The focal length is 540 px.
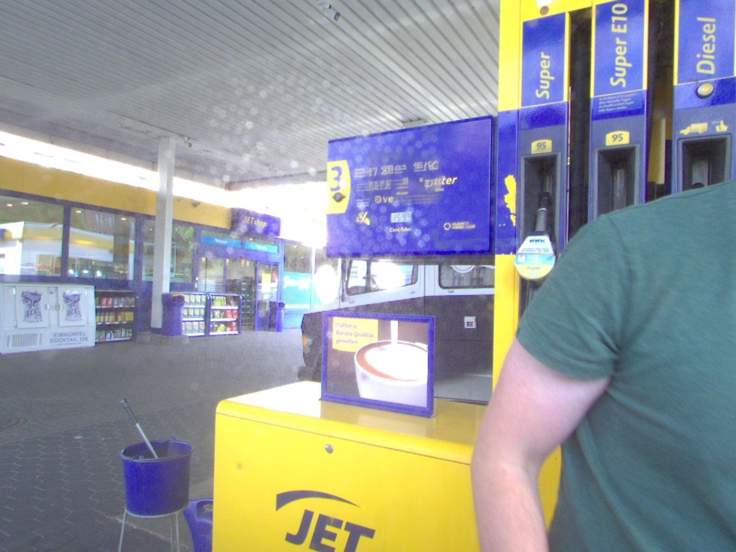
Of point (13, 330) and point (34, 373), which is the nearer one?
point (34, 373)

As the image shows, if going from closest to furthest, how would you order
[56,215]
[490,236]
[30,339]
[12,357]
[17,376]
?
[490,236]
[17,376]
[12,357]
[30,339]
[56,215]

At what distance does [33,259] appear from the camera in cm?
1475

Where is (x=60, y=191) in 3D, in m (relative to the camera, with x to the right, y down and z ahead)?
(-6.32, -1.69, 10.52)

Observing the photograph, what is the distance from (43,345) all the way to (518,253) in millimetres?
10453

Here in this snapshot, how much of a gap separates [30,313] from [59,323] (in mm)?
602

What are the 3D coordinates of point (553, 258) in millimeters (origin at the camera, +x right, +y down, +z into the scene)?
(402, -37, 1210)

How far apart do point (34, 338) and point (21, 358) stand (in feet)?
2.57

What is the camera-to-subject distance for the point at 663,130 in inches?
42.7

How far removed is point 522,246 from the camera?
123 centimetres

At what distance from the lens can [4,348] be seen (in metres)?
8.83

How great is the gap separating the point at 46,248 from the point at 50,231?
0.66 metres

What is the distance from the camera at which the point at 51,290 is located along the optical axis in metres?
9.65

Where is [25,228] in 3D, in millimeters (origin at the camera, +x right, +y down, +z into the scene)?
(-9905, -1314, 14705)

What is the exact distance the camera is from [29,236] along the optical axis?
566 inches

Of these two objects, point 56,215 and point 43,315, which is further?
point 56,215

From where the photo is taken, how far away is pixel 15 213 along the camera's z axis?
507 inches

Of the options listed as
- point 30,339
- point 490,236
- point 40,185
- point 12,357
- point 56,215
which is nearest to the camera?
point 490,236

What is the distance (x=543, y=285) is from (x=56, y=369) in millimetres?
8749

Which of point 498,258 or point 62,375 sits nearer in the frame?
point 498,258

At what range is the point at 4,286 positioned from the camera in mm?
8901

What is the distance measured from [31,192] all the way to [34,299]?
85.9 inches

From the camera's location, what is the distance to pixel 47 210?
12093 millimetres
